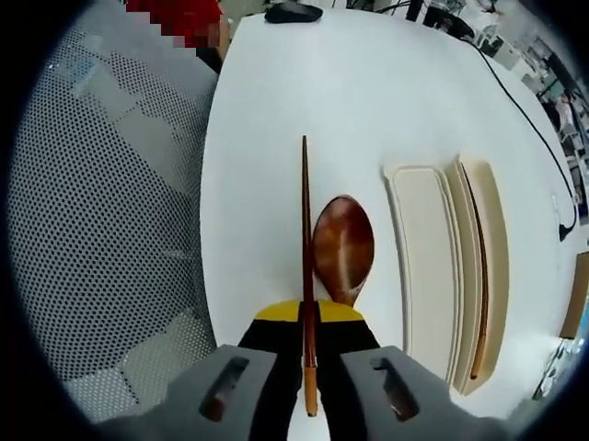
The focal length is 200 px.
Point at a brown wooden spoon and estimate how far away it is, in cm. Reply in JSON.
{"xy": [342, 234], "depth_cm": 11.5}
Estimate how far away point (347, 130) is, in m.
0.150
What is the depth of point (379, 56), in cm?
17.7
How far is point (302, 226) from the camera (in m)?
0.134
